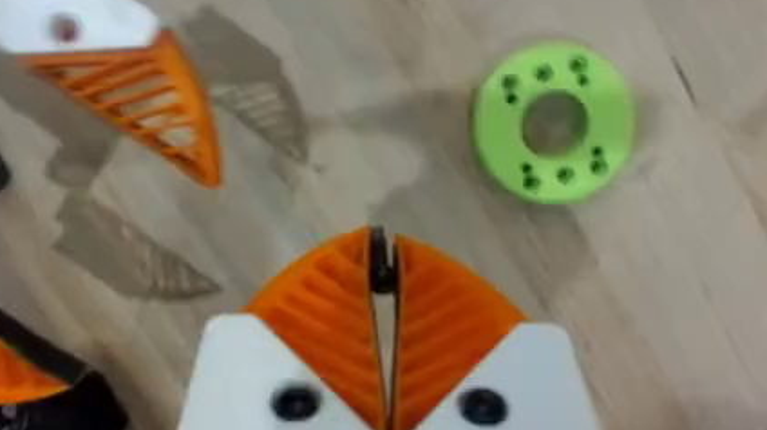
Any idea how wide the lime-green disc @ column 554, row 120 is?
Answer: 8.7cm.
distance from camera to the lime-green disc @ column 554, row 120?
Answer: 38.4cm.
